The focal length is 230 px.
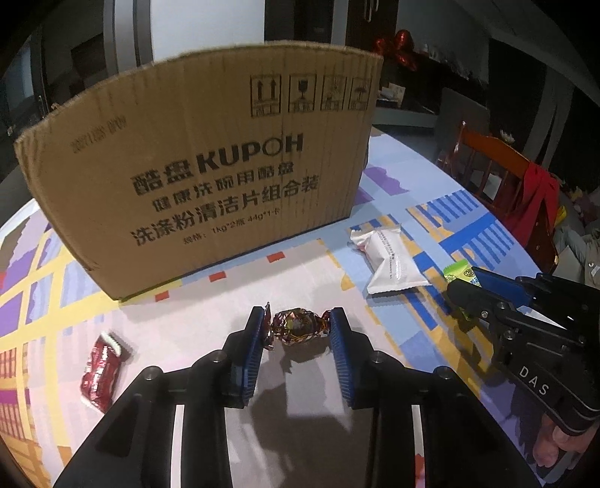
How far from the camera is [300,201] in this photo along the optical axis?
0.557 ft

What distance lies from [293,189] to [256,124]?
0.191 ft

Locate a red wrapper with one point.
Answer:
(101, 370)

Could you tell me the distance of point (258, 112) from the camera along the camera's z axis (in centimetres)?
10.4

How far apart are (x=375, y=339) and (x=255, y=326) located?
0.298ft

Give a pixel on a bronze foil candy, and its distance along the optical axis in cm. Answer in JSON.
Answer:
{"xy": [298, 326], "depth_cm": 11.2}

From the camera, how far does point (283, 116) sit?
11.2 cm

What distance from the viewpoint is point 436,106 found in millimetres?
2271

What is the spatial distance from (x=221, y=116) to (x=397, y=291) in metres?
0.171

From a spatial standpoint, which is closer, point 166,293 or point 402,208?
point 166,293

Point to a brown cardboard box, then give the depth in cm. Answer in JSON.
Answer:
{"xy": [195, 180], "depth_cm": 11.6}

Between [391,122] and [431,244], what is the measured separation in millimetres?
2501

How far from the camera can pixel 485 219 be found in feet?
0.800

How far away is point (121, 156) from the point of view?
8.2 cm

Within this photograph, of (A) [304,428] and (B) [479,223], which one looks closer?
(A) [304,428]

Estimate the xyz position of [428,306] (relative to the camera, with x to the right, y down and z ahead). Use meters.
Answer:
(0.107, 0.042, 0.162)

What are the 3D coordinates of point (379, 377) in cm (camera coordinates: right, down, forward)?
(2.8, 4.1, 6.7)

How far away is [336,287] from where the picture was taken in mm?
173

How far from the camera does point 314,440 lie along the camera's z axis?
103 millimetres

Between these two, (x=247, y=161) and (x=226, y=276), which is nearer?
(x=247, y=161)
